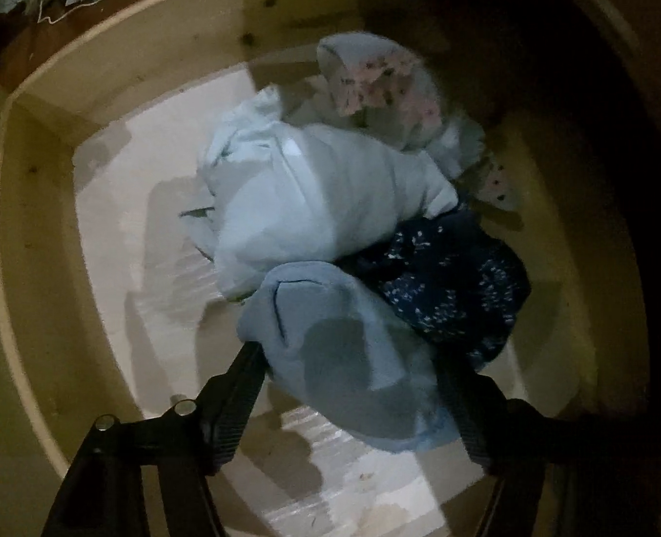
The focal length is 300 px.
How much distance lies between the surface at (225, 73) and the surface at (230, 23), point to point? roughly 0.037 m
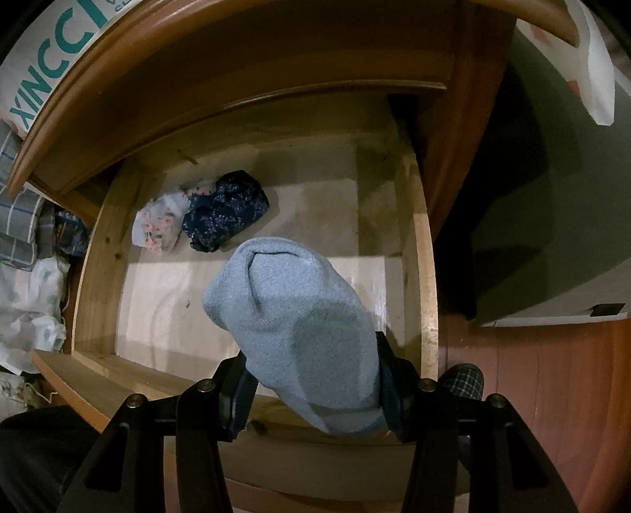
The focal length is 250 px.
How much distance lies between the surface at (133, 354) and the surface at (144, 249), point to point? roughly 0.137 m
